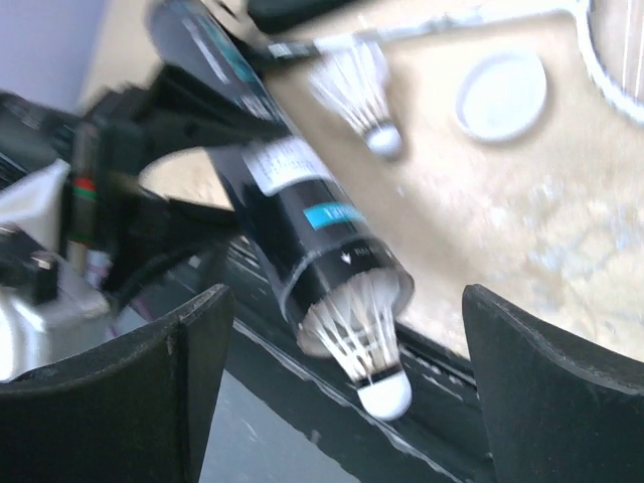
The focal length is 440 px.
Sweeping your eyes across the image from left to right, which do you reach first, the white shuttlecock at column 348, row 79 or the round white lid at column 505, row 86?
Answer: The white shuttlecock
Scanning the picture left to right like English text, which would you reach first, the round white lid or the white shuttlecock?
Answer: The white shuttlecock
